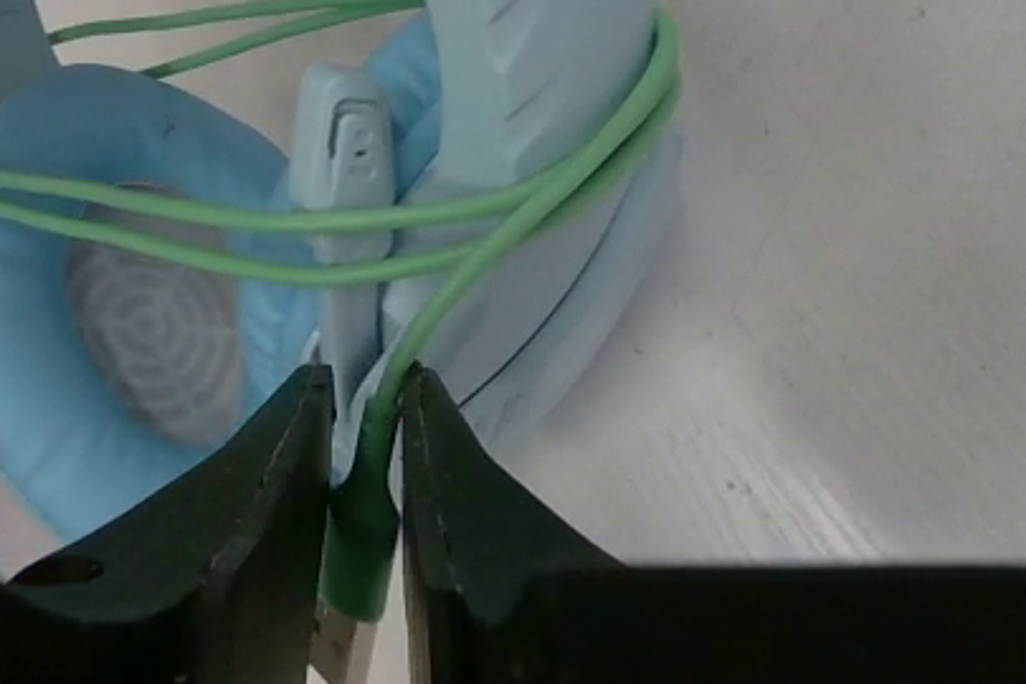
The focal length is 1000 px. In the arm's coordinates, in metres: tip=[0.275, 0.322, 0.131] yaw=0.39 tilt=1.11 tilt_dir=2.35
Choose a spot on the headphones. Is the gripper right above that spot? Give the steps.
Headphones: at (95, 368)
Going straight down, the gripper lands at: (508, 384)
Gap right in the picture ≈ -0.079 m
Gap up in the picture ≈ 0.002 m
Picture right, in the arm's axes = (cos(yaw), sin(yaw)) = (cos(0.39), sin(0.39)) = (0.925, 0.380)
Picture up, in the arm's axes = (-sin(yaw), cos(yaw)) = (-0.380, 0.925)
Move = gap right × picture right + gap up × picture up = -0.079 × (0.925, 0.380) + 0.002 × (-0.380, 0.925) = (-0.074, -0.028) m
Target = tip + move = (0.275, 0.322) + (-0.074, -0.028) = (0.201, 0.294) m
Distance to move = √((-0.074)² + (-0.028)²) = 0.079 m
Lined up (within 0.02 m)? 0.079 ≥ 0.02, so no
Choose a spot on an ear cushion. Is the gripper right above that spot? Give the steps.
Ear cushion: at (6, 363)
Going straight down, the gripper lands at: (508, 384)
Gap right in the picture ≈ -0.085 m
Gap up in the picture ≈ 0.003 m
Picture right, in the arm's axes = (cos(yaw), sin(yaw)) = (cos(0.39), sin(0.39)) = (0.925, 0.380)
Picture up, in the arm's axes = (-sin(yaw), cos(yaw)) = (-0.380, 0.925)
Move = gap right × picture right + gap up × picture up = -0.085 × (0.925, 0.380) + 0.003 × (-0.380, 0.925) = (-0.080, -0.030) m
Target = tip + move = (0.275, 0.322) + (-0.080, -0.030) = (0.195, 0.292) m
Distance to move = √((-0.080)² + (-0.030)²) = 0.085 m
Lined up (within 0.02 m)? 0.085 ≥ 0.02, so no
